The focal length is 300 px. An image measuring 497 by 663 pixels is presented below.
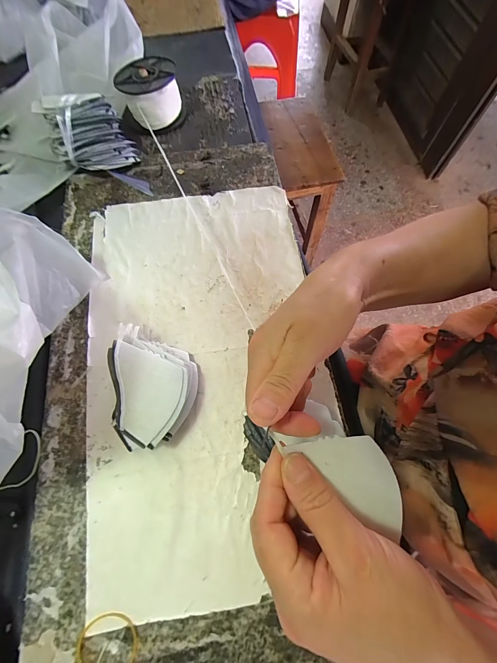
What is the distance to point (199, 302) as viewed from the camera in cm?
34.8

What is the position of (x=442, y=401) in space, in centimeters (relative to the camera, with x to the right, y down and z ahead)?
(16.7, 6.0, 25.7)

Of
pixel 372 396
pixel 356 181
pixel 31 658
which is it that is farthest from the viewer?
pixel 356 181

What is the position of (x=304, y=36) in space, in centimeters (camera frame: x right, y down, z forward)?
(36.3, -192.9, 195.0)

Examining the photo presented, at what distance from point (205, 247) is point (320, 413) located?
243mm

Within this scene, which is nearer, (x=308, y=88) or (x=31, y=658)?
(x=31, y=658)

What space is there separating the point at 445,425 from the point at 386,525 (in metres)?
0.115

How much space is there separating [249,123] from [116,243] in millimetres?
303

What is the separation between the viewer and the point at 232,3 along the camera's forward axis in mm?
1023

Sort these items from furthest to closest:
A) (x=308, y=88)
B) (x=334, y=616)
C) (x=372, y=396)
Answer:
(x=308, y=88), (x=372, y=396), (x=334, y=616)

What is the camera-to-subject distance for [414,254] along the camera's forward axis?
0.793ft

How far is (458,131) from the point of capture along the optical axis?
1261 millimetres

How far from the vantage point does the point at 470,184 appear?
143.3cm

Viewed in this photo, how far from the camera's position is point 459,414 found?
0.250 meters

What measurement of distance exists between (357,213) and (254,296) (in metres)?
1.239

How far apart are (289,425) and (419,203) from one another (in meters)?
1.554

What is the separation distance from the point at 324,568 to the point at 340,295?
154 millimetres

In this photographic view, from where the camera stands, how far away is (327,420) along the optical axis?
26.0 centimetres

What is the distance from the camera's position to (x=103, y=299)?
34.9cm

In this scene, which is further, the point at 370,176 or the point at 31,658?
the point at 370,176

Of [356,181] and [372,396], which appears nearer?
[372,396]

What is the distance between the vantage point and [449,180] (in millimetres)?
1417

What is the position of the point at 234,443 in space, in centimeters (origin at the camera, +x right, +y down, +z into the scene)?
(-1.4, 10.9, 29.0)
